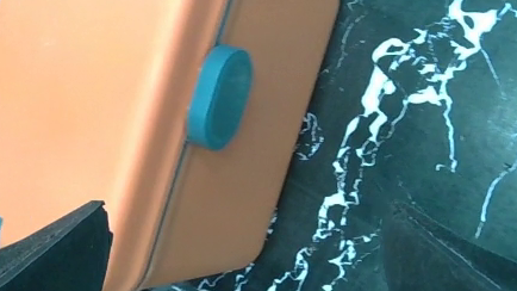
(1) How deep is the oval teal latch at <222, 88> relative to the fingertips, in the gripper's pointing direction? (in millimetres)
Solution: About 84 millimetres.
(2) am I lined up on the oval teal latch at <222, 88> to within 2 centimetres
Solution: No.
